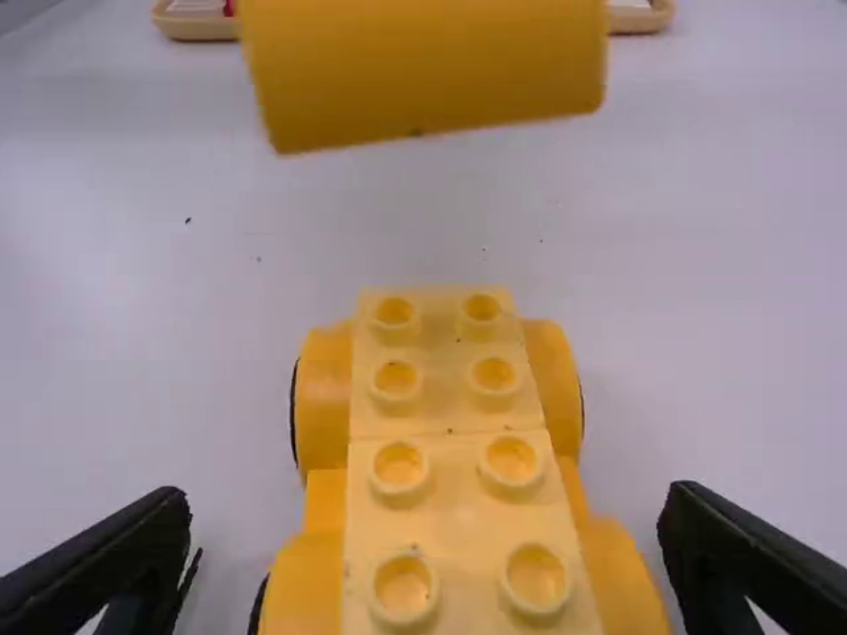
Operator: How far is the block at <440, 353> from where the picture was taken? A rough figure will do.
Robot: Roughly 4 inches
Operator: does the gripper's pointing line pass within 0.5 inches of the block at <440, 353>
Answer yes or no.
Robot: No
